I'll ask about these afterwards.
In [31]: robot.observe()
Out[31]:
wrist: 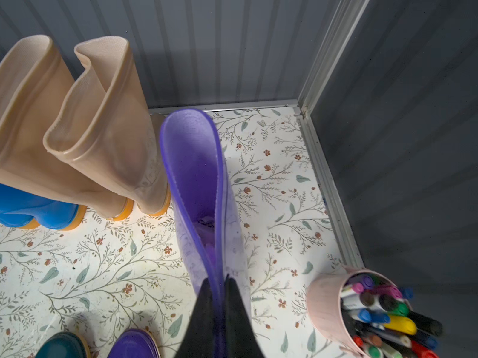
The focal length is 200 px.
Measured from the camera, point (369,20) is 15in away.
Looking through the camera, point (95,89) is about 9in away.
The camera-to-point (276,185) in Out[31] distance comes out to 18in.
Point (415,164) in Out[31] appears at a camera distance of 13in.
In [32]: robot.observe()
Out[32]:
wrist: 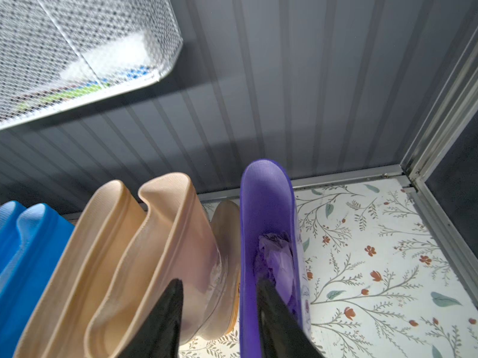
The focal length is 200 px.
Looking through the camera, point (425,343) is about 12in away.
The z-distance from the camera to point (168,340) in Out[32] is 3in.
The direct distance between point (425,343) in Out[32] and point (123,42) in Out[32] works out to 20in.
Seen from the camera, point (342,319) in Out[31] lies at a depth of 10in.
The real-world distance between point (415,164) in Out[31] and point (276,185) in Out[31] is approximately 9in.
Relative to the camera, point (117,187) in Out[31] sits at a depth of 11in.
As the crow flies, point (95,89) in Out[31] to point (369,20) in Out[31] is 18in.
